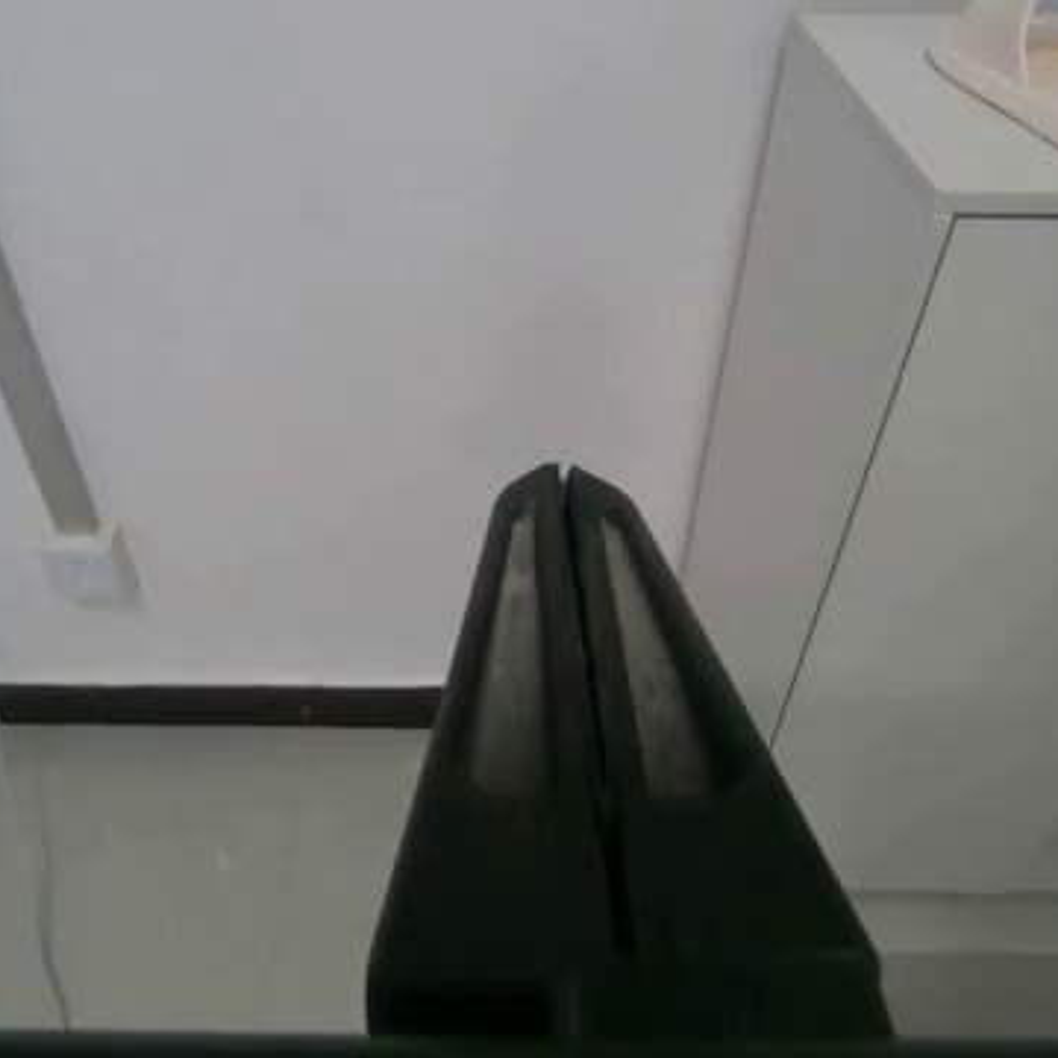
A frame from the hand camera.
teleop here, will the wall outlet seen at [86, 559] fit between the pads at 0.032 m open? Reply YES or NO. NO.
